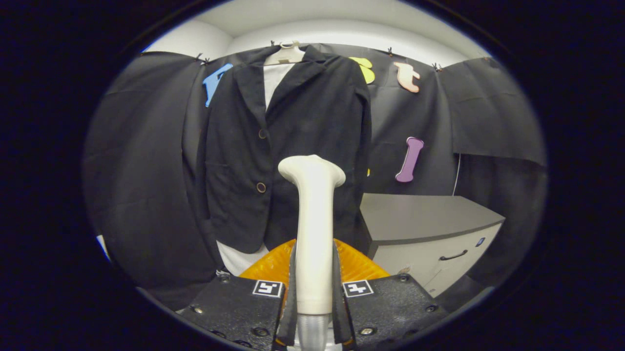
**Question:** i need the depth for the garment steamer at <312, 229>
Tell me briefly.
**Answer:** That's 12.2 cm.

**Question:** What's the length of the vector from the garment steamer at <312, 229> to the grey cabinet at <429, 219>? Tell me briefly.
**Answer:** Just about 33.0 cm.

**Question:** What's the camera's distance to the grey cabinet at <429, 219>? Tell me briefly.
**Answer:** Its depth is about 29.3 cm.

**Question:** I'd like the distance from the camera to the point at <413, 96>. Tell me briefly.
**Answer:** Looks like 66.3 cm.

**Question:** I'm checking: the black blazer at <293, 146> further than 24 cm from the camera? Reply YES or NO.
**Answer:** YES.

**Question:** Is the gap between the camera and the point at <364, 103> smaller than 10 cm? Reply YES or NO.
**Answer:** NO.

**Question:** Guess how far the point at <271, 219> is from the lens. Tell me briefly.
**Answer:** The camera is 31.7 cm from the point at <271, 219>.

